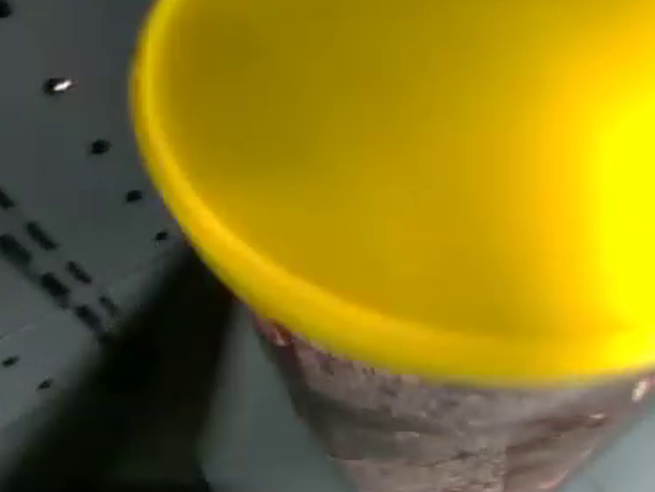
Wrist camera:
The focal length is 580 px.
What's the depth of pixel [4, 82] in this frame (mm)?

About 178 mm

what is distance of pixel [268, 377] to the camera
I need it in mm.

About 268 mm

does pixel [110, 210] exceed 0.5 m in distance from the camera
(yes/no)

No

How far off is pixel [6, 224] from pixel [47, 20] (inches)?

About 2.9 in

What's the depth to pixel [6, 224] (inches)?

About 8.3 in

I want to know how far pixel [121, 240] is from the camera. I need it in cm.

About 23.6 cm

